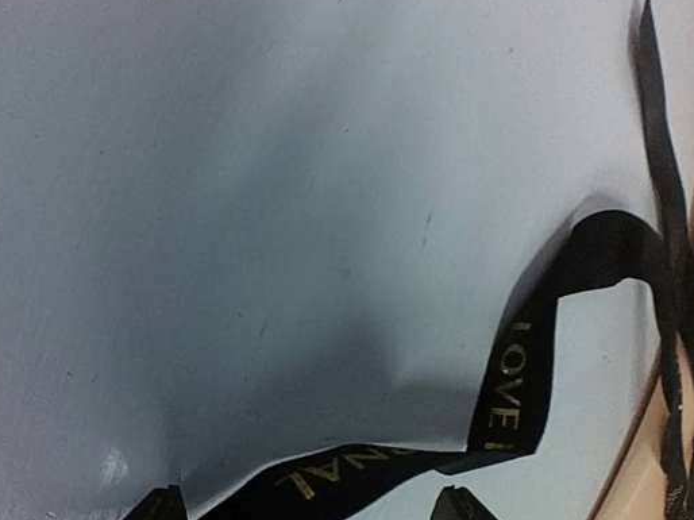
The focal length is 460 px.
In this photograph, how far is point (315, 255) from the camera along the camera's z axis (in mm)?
100

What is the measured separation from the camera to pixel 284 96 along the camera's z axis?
0.296 ft

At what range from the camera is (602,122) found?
0.14 metres

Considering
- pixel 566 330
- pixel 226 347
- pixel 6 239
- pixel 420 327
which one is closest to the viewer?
pixel 6 239

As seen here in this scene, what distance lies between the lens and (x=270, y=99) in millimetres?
89

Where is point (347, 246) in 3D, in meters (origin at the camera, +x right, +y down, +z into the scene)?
(0.000, -0.003, 0.103)

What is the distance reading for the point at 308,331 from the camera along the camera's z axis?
4.02 inches

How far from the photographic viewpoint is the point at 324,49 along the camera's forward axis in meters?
0.09

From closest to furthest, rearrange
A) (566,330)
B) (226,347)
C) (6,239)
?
(6,239) → (226,347) → (566,330)

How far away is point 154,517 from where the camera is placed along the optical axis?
0.242 ft

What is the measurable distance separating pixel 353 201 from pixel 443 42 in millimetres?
47

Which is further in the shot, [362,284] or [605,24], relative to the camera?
[605,24]

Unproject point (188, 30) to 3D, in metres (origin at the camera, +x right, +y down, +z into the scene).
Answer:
(-0.030, -0.045, 0.079)

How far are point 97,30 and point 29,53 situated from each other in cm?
1.4

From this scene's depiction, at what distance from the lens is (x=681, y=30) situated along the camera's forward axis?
0.532ft

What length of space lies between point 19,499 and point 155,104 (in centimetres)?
9.3

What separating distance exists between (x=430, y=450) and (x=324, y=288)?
0.06 metres

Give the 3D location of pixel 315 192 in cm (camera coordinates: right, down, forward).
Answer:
(-0.7, -1.4, 9.7)

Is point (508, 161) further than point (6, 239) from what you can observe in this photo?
Yes

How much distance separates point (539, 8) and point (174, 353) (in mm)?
137

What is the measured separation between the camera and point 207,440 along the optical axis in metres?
0.10

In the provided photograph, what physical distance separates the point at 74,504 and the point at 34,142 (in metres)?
0.08
